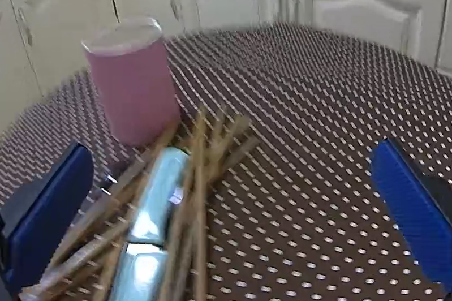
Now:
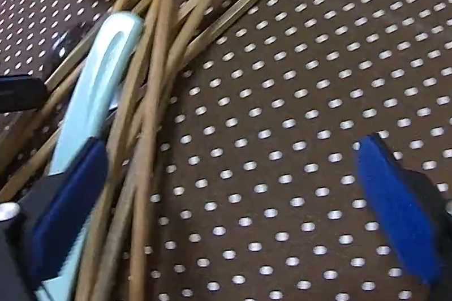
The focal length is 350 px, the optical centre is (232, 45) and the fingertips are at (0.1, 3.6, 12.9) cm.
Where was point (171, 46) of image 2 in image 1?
[206, 168]
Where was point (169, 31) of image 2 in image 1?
[204, 160]
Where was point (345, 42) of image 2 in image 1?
[317, 174]
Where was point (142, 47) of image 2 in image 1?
[189, 168]
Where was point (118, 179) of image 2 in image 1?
[180, 245]
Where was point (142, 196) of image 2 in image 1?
[201, 258]
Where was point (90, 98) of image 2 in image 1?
[160, 195]
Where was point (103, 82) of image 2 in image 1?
[167, 187]
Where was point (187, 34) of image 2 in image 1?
[213, 167]
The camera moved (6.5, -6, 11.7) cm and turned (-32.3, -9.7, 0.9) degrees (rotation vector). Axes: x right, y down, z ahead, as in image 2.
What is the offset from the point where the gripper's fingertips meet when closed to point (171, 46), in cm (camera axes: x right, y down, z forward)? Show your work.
In image 1: (206, 168)
Lens distortion: small
Without the rotation = (206, 168) rotated by (32.3, 9.7, -0.9) degrees = (267, -36)
Disparity in x = 267 - 171 = 96 px
Pixels from centre = 267 - 232 = 35 px
Depth = (focal length × move right - pixels from centre × move ahead) / disparity = (350 × 6.5 - 35 × 11.7) / 96 = (2275 - 409.5) / 96 = 1865.5 / 96 = 19.4 cm
Right of the camera = (x - centre x) × depth / focal length = (171 - 232) × 19.4 / 350 = -3.4 cm
Down from the camera = (y - centre y) × depth / focal length = (46 - 45) × 19.4 / 350 = 0.1 cm
Offset = (right, down, depth) - fingertips = (-3.4, 0.1, 19.4) - (0.1, 3.6, 12.9) = (-3.5, -3.5, 6.5) cm
If I closed now, would that point be between the fingertips? no
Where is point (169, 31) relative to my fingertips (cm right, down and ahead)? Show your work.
In image 1: (204, 160)
Lens distortion: small
Without the rotation = (204, 160) rotated by (32.3, 9.7, -0.9) degrees = (265, -44)
Disparity in x = 265 - 169 = 96 px
Pixels from centre = 265 - 232 = 33 px
Depth = (focal length × move right - pixels from centre × move ahead) / disparity = (350 × 6.5 - 33 × 11.7) / 96 = (2275 - 386.1) / 96 = 1888.9 / 96 = 19.7 cm
Right of the camera = (x - centre x) × depth / focal length = (169 - 232) × 19.7 / 350 = -3.5 cm
Down from the camera = (y - centre y) × depth / focal length = (31 - 45) × 19.7 / 350 = -0.8 cm
Offset = (right, down, depth) - fingertips = (-3.5, -0.8, 19.7) - (0.1, 3.6, 12.9) = (-3.6, -4.4, 6.8) cm
If I closed now, would that point be between the fingertips? no
